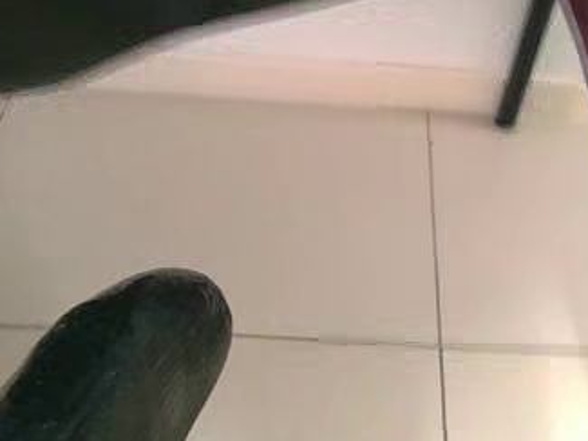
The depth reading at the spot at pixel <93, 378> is seventy-one millimetres.
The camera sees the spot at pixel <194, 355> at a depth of eighty-six millimetres.
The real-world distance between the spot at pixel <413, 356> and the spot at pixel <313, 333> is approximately one hundred fourteen millimetres.
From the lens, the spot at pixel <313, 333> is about eight hundred twenty-one millimetres away.
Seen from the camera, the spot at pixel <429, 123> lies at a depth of one thousand ninety-eight millimetres.
